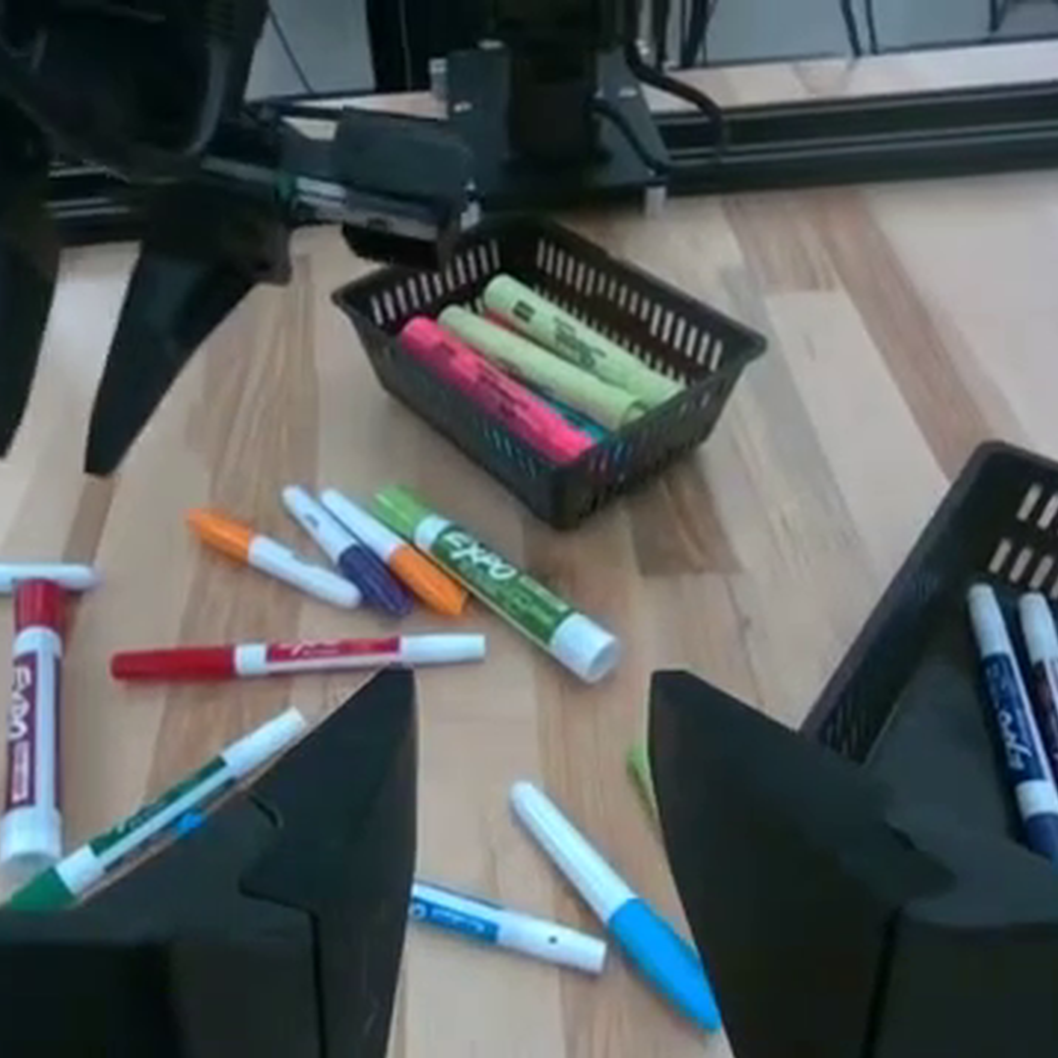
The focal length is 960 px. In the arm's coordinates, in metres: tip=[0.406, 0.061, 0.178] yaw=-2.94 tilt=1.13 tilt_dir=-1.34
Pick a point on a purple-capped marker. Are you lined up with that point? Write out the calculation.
Purple-capped marker: at (362, 565)
Spot straight below the gripper: below the picture
Error right in the picture: about -0.052 m
Error up in the picture: about 0.186 m
Picture right, in the arm's axes = (cos(yaw), sin(yaw)) = (cos(-2.94), sin(-2.94)) = (-0.980, -0.200)
Picture up, in the arm's axes = (-sin(yaw), cos(yaw)) = (0.200, -0.980)
Move = error right * picture right + error up * picture up = -0.052 * (-0.980, -0.200) + 0.186 * (0.200, -0.980) = (0.088, -0.172) m
Goal = tip + move = (0.406, 0.061) + (0.088, -0.172) = (0.494, -0.111) m
Distance to move = sqrt(0.088^2 + (-0.172)^2) = 0.193 m
Lined up (within 0.02 m)? 0.193 >= 0.02, so no
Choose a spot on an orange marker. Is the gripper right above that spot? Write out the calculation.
Orange marker: at (421, 574)
Spot straight below the gripper: below the picture
Error right in the picture: about -0.029 m
Error up in the picture: about 0.181 m
Picture right, in the arm's axes = (cos(yaw), sin(yaw)) = (cos(-2.94), sin(-2.94)) = (-0.980, -0.200)
Picture up, in the arm's axes = (-sin(yaw), cos(yaw)) = (0.200, -0.980)
Move = error right * picture right + error up * picture up = -0.029 * (-0.980, -0.200) + 0.181 * (0.200, -0.980) = (0.065, -0.172) m
Goal = tip + move = (0.406, 0.061) + (0.065, -0.172) = (0.471, -0.111) m
Distance to move = sqrt(0.065^2 + (-0.172)^2) = 0.184 m
Lined up (within 0.02 m)? 0.184 >= 0.02, so no
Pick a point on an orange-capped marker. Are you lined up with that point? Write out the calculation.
Orange-capped marker: at (223, 533)
Spot straight below the gripper: below the picture
Error right in the picture: about -0.110 m
Error up in the picture: about 0.209 m
Picture right, in the arm's axes = (cos(yaw), sin(yaw)) = (cos(-2.94), sin(-2.94)) = (-0.980, -0.200)
Picture up, in the arm's axes = (-sin(yaw), cos(yaw)) = (0.200, -0.980)
Move = error right * picture right + error up * picture up = -0.110 * (-0.980, -0.200) + 0.209 * (0.200, -0.980) = (0.150, -0.183) m
Goal = tip + move = (0.406, 0.061) + (0.150, -0.183) = (0.556, -0.122) m
Distance to move = sqrt(0.150^2 + (-0.183)^2) = 0.237 m
Lined up (within 0.02 m)? 0.237 >= 0.02, so no
